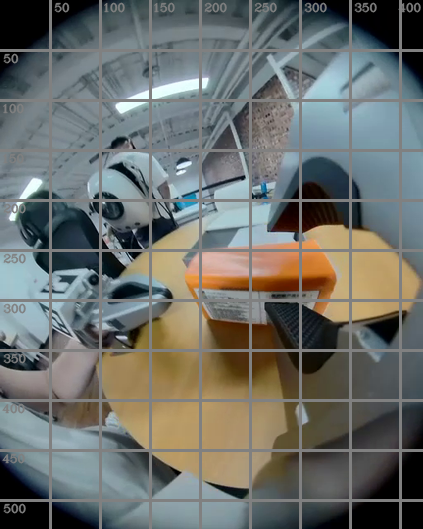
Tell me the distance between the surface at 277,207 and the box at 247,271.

Around 5.7 centimetres, point to point.

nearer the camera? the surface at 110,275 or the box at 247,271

Closer: the box at 247,271

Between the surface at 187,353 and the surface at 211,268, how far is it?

Straight line: 12.8 centimetres.

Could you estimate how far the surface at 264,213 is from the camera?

30.9 centimetres.

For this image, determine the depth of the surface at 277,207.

I'd say 6.6 centimetres.

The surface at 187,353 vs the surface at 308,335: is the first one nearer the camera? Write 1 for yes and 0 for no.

0

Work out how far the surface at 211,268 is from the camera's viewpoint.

Maybe 11.7 centimetres.

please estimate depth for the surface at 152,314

I'd say 13.6 centimetres.

